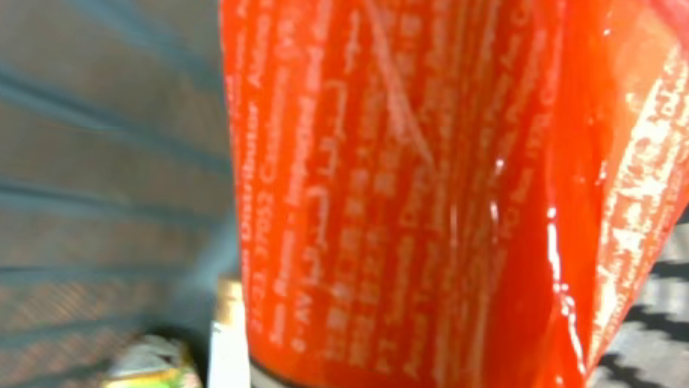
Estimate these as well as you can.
1. Distance, point column 381, row 129 to the orange packet seen at column 417, row 160, in cm?
0.6 centimetres
2. In this picture, how far from the camera is the orange packet seen at column 417, row 160, in cm?
6.2 centimetres
3. depth of point column 443, row 82
Use cm.
6.3 centimetres
4. Can you tell how far point column 454, row 162 is from the camera, in cm?
6.4 centimetres
5. What's the spatial distance between point column 324, row 12 and point column 364, row 85, in cm?
1.1 centimetres
6. Is point column 313, row 129 more than 3 centimetres from where the picture was taken?
yes
